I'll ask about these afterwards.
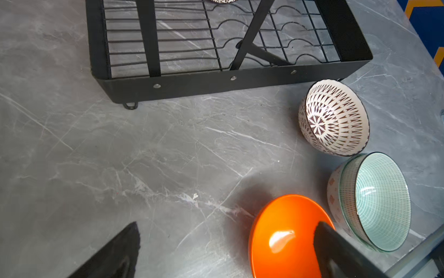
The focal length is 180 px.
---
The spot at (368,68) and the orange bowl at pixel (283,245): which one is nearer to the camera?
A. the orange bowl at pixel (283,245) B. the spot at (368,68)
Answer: A. the orange bowl at pixel (283,245)
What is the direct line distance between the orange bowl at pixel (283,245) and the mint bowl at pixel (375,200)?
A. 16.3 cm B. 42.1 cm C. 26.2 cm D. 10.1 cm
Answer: A. 16.3 cm
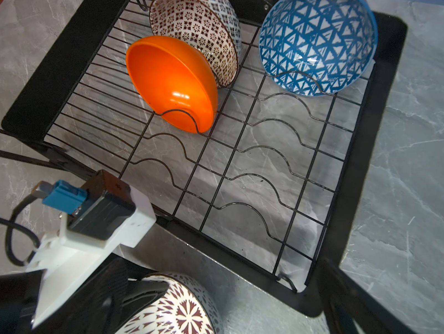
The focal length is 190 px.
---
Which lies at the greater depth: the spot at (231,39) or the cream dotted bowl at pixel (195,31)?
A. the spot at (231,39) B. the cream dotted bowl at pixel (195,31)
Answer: B. the cream dotted bowl at pixel (195,31)
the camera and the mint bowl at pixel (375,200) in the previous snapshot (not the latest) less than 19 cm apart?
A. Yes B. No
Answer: B. No
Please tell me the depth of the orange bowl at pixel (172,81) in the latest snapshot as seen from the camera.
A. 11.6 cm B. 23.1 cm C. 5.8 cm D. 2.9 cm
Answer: B. 23.1 cm
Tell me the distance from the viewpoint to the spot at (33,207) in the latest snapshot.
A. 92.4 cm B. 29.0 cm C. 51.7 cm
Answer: B. 29.0 cm
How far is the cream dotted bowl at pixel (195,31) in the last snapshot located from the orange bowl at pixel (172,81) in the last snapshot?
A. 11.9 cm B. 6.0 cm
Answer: B. 6.0 cm
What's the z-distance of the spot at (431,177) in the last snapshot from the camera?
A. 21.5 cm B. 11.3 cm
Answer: A. 21.5 cm
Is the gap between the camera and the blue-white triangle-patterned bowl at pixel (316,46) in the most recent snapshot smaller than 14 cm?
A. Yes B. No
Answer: B. No
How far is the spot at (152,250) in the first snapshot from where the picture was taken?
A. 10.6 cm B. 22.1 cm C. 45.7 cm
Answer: B. 22.1 cm
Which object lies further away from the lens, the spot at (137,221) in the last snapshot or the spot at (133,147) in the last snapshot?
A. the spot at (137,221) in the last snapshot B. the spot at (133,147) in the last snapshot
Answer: B. the spot at (133,147) in the last snapshot
